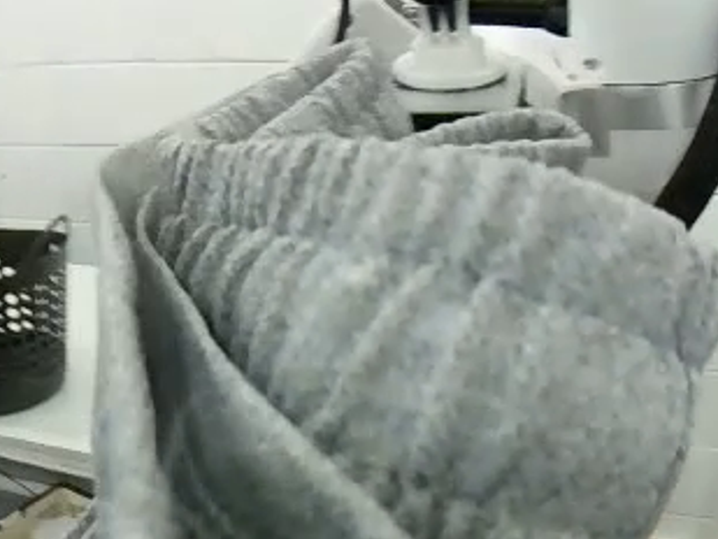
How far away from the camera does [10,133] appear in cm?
184.6

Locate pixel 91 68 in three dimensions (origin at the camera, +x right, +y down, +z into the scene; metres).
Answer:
(-0.577, -0.458, 1.767)

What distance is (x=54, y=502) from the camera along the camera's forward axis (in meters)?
1.844

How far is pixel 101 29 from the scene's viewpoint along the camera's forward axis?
68.49 inches

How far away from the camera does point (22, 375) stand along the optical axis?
1.000 m

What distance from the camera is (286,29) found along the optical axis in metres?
1.691

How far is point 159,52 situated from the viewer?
1.738 metres

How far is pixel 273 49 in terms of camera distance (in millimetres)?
1706

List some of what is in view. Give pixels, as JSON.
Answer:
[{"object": "bunched waistband", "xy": [393, 444]}]

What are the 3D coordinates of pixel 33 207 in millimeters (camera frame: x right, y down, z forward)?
(-764, -160, 1890)

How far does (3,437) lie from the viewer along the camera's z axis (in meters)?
0.957
